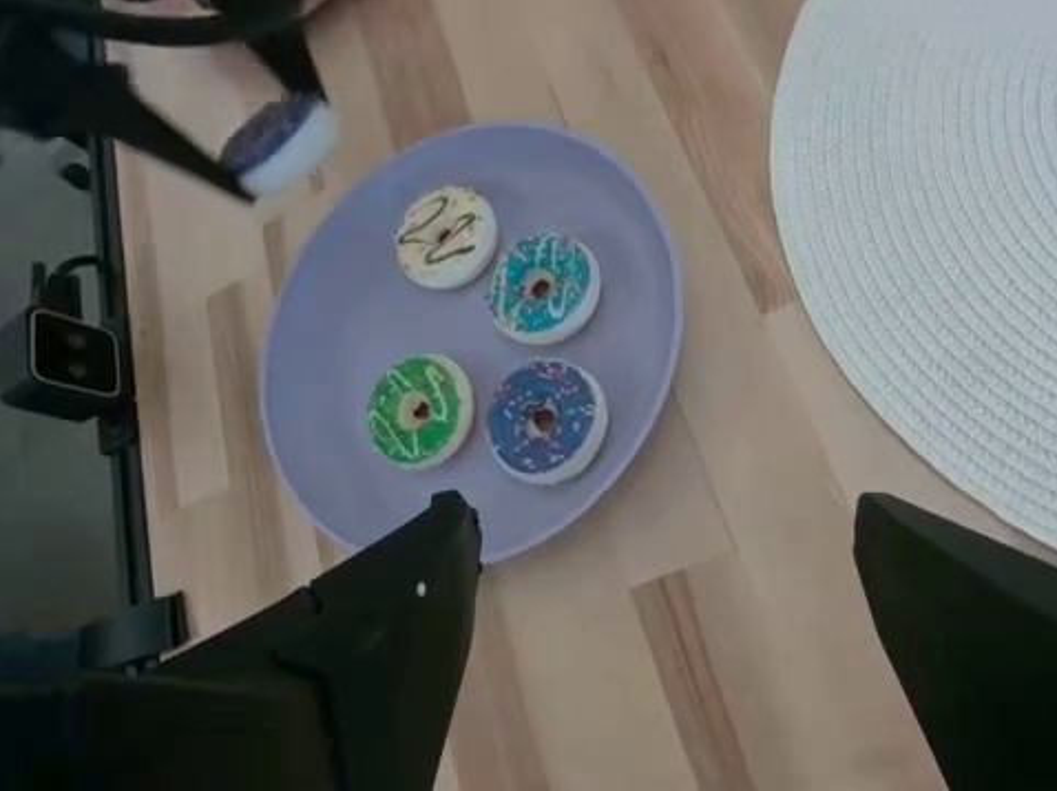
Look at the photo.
Moving the purple plate located at (361, 319) toward the white woven plate located at (1038, 146): is that a move to the left or to the right in this view?
Right
If the blue-iced donut located at (547, 416) had to go to where the white woven plate located at (1038, 146) is, what would the move be in the camera's left/right, up/down and forward/back directions?
Right 0.182 meters, then up 0.100 meters, then back 0.018 meters
Assuming the purple plate located at (361, 319) stays put, should the white woven plate located at (1038, 146) be carried down or up in the picture to reach it?
Down
Is the 0.08 meters opening of the gripper wide enough for the blue-iced donut?
Yes
